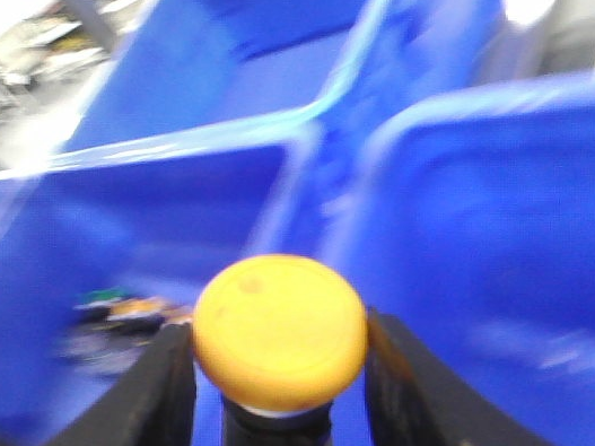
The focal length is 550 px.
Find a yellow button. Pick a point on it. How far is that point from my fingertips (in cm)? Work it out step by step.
Where the fingertips would meet: at (283, 361), depth ≈ 11.7 cm
Yellow button: at (279, 322), depth ≈ 10.5 cm
Ahead = object depth − fingertip depth = 10.5 − 11.7 = -1.2 cm
Right of the fingertips ≈ -0.1 cm
Down from the fingertips ≈ -1.0 cm
Straight-line distance = √(ahead² + right² + down²) = √((-1.2)² + (-0.1)² + (-1.0)²) = 1.6 cm
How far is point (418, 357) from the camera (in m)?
0.09
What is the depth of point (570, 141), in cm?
26.5
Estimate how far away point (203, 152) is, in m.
0.43
